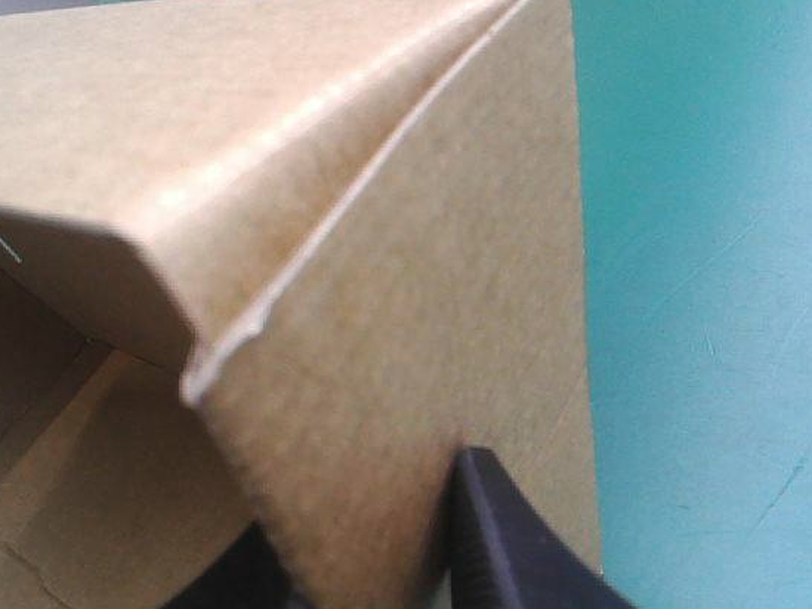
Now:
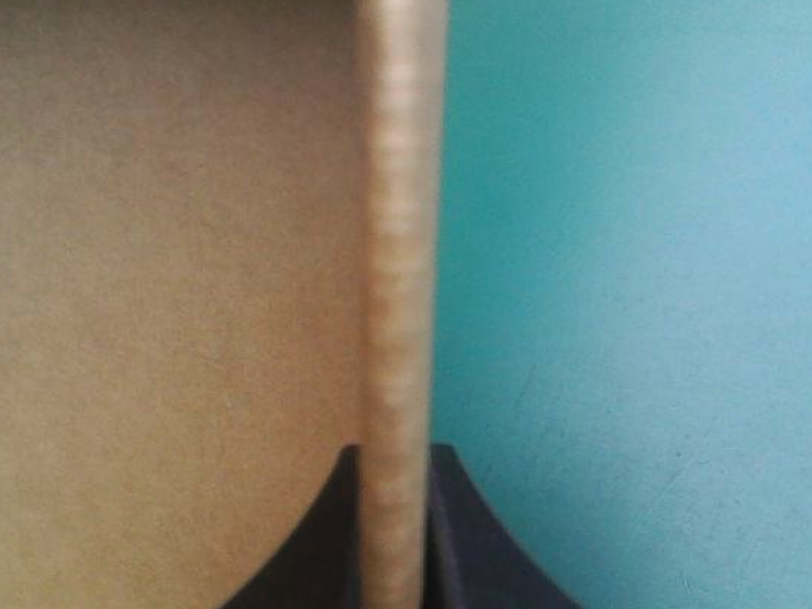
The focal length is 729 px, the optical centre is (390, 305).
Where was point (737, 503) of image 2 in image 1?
[769, 254]
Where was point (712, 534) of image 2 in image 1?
[735, 283]
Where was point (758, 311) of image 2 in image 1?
[808, 100]
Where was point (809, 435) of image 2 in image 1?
out of view
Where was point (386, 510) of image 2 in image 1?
moved
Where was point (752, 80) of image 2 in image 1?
out of view
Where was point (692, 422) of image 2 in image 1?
[723, 191]
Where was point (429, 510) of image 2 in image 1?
on the gripper
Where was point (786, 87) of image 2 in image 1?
out of view
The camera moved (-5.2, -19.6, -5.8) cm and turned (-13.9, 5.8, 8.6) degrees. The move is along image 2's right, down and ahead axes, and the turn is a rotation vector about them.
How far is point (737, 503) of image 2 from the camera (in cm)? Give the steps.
Match in image 1: (769, 254)
Lens distortion: small
Corrected for the turn = (769, 254) rotated by (13.9, -5.8, -8.6) degrees = (673, 24)
Shift in y = 24 - 503 = -479 px
Pixels from centre = 24 - 305 = -281 px
Depth = (focal length * move down - pixels from centre * move ahead) / shift = (729 * (-19.6) - (-281) * (-5.8)) / (-479) = (-14288.4 - 1629.8) / (-479) = -15918.2 / (-479) = 33.2 cm
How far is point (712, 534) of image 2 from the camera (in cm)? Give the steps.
Match in image 1: (735, 283)
Lens distortion: small
Corrected for the turn = (735, 283) rotated by (13.9, -5.8, -8.6) degrees = (641, 59)
Shift in y = 59 - 534 = -475 px
Pixels from centre = 59 - 305 = -246 px
Depth = (focal length * move down - pixels from centre * move ahead) / shift = (729 * (-19.6) - (-246) * (-5.8)) / (-475) = (-14288.4 - 1426.8) / (-475) = -15715.2 / (-475) = 33.1 cm
